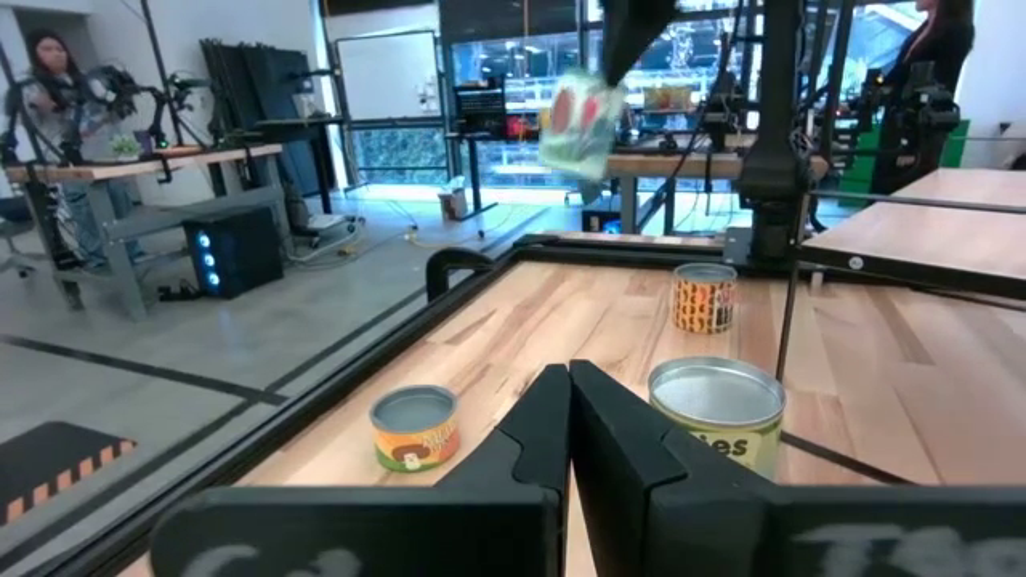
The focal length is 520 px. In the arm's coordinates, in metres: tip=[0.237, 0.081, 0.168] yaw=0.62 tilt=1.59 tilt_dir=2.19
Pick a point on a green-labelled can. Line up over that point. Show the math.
Green-labelled can: pixel (714, 393)
Spot straight below the gripper: below the picture
Gap right in the picture ≈ 0.087 m
Gap up in the picture ≈ 0.138 m
Picture right, in the arm's axes = (cos(yaw), sin(yaw)) = (cos(0.62), sin(0.62)) = (0.814, 0.581)
Picture up, in the arm's axes = (-sin(yaw), cos(yaw)) = (-0.581, 0.814)
Move = gap right * picture right + gap up * picture up = 0.087 * (0.814, 0.581) + 0.138 * (-0.581, 0.814) = (-0.009, 0.163) m
Target = tip + move = (0.237, 0.081) + (-0.009, 0.163) = (0.228, 0.244) m
Length of the move = sqrt((-0.009)^2 + 0.163^2) = 0.163 m
Lined up before the move (within 0.02 m)? 0.163 >= 0.02, so no
